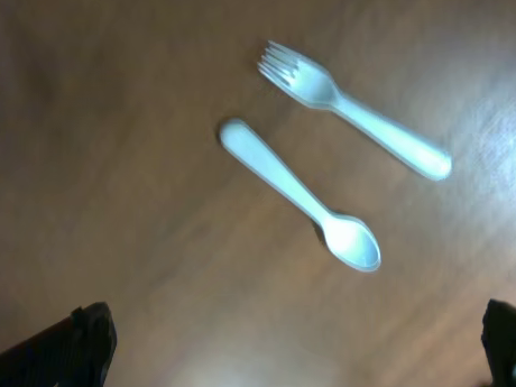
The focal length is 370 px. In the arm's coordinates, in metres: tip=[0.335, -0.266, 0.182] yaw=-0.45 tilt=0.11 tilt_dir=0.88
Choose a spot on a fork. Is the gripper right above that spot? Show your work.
Fork: at (298, 75)
Spot straight below the gripper: (284, 157)
Gap right in the picture ≈ 0.010 m
Gap up in the picture ≈ 0.059 m
Picture right, in the arm's axes = (cos(yaw), sin(yaw)) = (cos(-0.45), sin(-0.45)) = (0.900, -0.435)
Picture up, in the arm's axes = (-sin(yaw), cos(yaw)) = (0.435, 0.900)
Move = gap right · picture right + gap up · picture up = 0.010 · (0.900, -0.435) + 0.059 · (0.435, 0.900) = (0.035, 0.049) m
Goal = tip + move = (0.335, -0.266) + (0.035, 0.049) = (0.370, -0.217) m
Distance to move = √(0.035² + 0.049²) = 0.060 m
Lined up (within 0.02 m)? 0.060 ≥ 0.02, so no
